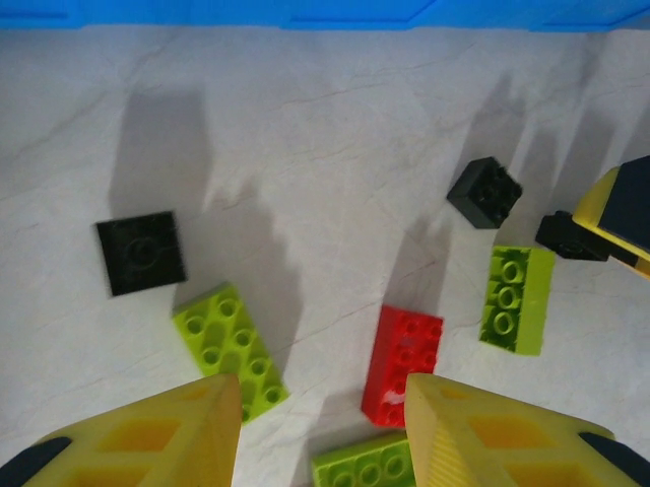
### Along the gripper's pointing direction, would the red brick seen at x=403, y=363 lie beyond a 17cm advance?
no

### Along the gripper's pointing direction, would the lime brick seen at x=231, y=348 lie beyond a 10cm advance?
no

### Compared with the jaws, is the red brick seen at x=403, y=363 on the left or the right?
Easy: right.

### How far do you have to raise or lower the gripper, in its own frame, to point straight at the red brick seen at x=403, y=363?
The up/down offset of the red brick seen at x=403, y=363 from the tool axis, in the tool frame, is 7.9cm down.

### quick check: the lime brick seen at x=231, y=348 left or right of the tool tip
I'm going with left.

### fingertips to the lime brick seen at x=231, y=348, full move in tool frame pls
It's 4.2cm to the left, 5.3cm down and 7.8cm forward.

